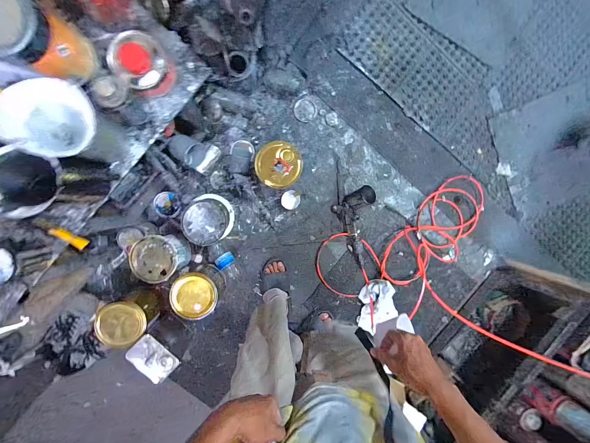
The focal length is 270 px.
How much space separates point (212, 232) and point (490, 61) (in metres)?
1.39

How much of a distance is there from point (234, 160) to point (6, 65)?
24.94 inches

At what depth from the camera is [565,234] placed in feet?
4.16

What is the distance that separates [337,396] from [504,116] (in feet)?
4.43

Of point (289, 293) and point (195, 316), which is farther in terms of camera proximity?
point (289, 293)

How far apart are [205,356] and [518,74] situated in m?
1.84

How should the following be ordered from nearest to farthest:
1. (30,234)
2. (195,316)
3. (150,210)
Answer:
(30,234), (195,316), (150,210)

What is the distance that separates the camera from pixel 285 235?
3.828ft

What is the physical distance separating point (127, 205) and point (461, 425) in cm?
101.6

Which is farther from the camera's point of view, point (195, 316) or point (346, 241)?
point (346, 241)

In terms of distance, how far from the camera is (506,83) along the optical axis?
3.979ft

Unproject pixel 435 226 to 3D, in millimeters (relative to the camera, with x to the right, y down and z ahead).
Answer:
(621, 20, 1203)

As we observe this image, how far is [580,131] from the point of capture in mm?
1120

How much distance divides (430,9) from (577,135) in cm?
79.8

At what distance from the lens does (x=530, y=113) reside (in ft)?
3.92

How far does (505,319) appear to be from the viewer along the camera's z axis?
3.751 ft

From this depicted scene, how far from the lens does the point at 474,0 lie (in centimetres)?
116.5

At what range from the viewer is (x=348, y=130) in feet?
3.81

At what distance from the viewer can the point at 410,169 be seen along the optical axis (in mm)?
1188

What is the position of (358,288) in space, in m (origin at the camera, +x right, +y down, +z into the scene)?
(0.278, 0.293, 1.197)

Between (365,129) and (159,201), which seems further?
(365,129)

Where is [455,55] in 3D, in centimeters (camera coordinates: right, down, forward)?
(69.2, -71.5, 117.5)

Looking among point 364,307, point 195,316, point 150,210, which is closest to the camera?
point 195,316
